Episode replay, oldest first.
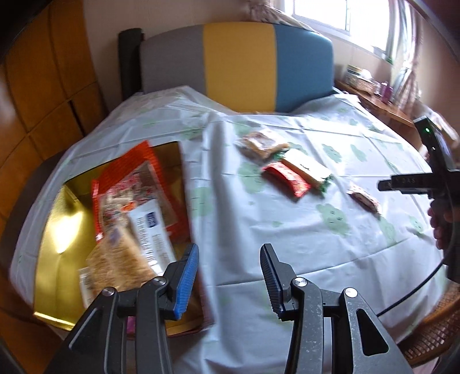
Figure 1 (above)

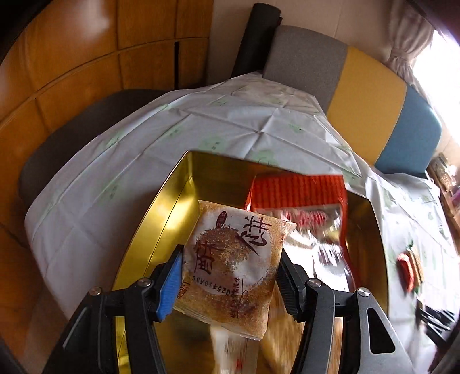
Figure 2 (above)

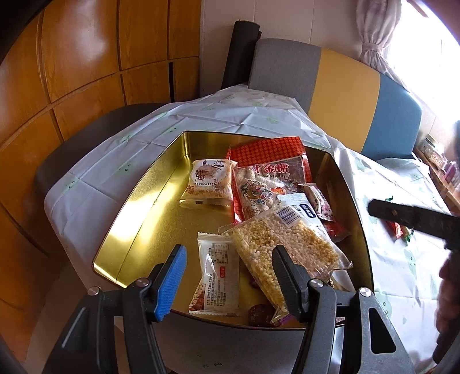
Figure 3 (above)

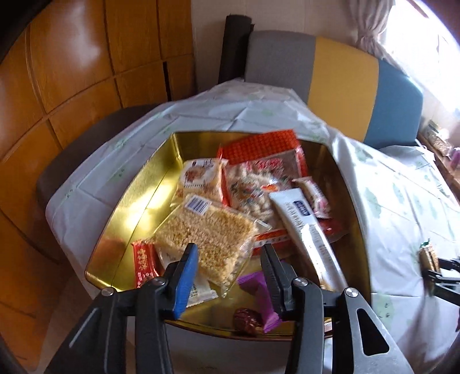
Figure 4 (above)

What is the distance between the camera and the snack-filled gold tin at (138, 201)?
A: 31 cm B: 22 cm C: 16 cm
B
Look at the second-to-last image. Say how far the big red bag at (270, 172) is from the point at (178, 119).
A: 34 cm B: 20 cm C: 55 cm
A
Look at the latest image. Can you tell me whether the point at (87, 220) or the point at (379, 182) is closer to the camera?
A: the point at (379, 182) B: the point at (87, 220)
B
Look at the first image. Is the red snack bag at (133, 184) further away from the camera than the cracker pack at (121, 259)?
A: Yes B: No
A
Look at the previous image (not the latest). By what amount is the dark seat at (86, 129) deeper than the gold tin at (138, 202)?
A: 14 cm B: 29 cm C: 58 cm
B
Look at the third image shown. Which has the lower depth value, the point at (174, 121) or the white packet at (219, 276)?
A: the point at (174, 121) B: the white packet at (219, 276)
B
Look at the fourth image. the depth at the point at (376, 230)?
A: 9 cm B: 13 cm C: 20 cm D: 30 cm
C
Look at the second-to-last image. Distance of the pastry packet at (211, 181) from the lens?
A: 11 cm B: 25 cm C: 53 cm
B
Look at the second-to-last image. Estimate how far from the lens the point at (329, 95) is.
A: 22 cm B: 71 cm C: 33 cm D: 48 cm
B
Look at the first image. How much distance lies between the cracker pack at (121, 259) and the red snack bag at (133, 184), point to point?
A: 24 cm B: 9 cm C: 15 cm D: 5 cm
C
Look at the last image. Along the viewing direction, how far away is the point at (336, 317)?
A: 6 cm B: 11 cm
A
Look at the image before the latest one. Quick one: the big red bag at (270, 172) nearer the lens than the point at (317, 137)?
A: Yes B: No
A
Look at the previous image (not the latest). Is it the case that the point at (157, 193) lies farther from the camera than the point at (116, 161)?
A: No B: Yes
A
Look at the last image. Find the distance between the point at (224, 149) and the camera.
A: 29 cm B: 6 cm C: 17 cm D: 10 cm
A
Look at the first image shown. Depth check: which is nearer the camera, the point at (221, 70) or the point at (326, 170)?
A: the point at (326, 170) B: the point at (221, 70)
A
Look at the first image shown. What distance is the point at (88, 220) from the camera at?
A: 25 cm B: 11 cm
A
